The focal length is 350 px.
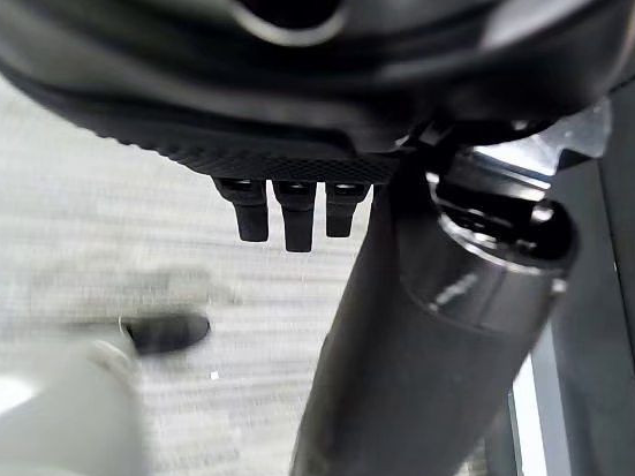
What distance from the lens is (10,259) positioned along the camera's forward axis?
1.678 feet

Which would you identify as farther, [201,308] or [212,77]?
[201,308]

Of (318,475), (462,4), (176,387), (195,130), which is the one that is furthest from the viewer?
(176,387)

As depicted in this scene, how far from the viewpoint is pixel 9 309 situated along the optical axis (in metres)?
0.499

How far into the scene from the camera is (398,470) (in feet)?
0.274

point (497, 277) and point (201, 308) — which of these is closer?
point (497, 277)

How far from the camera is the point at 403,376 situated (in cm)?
7.2

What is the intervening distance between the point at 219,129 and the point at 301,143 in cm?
1.4

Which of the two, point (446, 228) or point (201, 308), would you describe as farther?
point (201, 308)

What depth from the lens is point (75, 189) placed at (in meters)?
0.543

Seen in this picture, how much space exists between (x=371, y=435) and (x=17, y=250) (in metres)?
0.609

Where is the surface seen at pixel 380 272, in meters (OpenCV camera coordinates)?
(0.013, 0.007, 0.070)

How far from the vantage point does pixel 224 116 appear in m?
0.060

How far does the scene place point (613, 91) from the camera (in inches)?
27.39

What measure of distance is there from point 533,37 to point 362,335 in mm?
60

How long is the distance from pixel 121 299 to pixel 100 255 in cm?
7.1

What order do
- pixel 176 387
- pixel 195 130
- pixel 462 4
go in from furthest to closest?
pixel 176 387 → pixel 195 130 → pixel 462 4

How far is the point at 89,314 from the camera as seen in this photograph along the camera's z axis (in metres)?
0.516

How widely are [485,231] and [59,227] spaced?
61.5 centimetres

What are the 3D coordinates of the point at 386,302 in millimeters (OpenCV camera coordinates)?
(14, 13, 69)

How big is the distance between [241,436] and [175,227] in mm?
347

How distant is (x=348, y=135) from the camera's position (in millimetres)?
60

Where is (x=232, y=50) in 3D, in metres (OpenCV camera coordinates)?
(-0.012, -0.026, 0.051)
